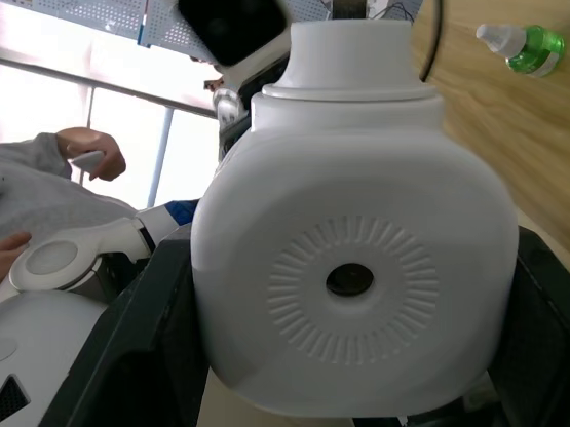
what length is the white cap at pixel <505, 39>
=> 38 millimeters end to end.
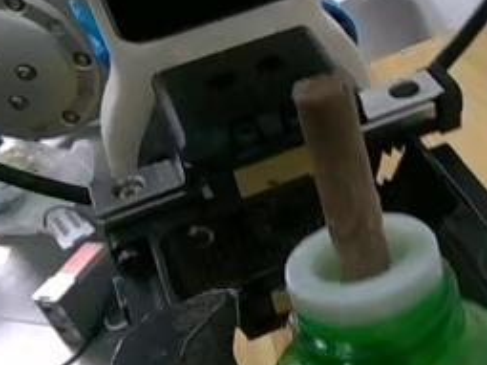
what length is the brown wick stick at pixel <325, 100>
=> 26 millimeters end to end.
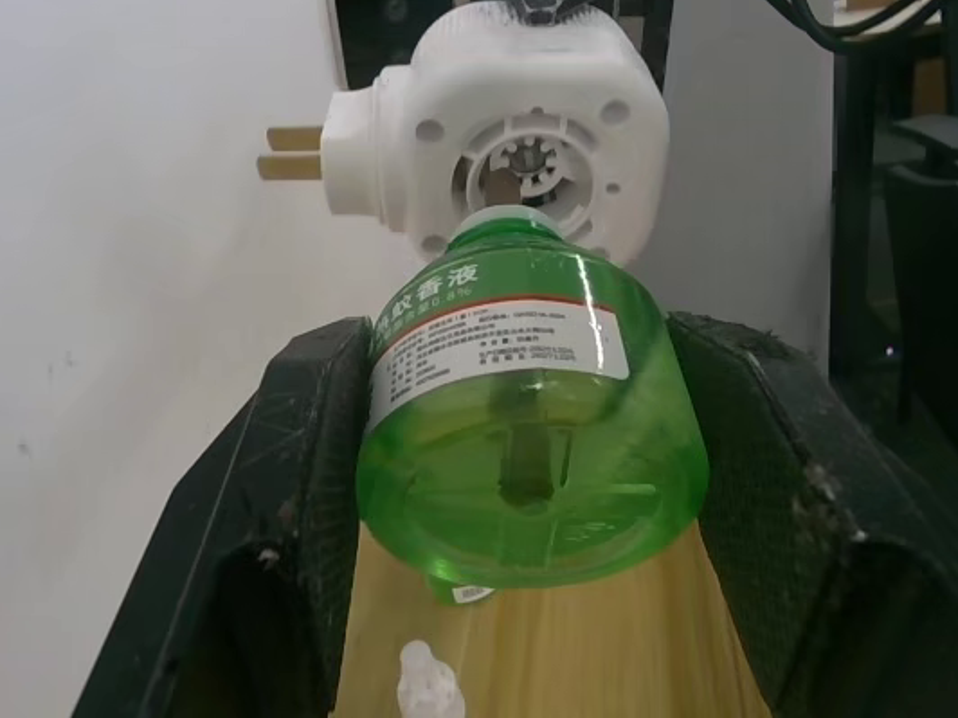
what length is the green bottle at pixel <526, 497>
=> 54 millimeters end to end.
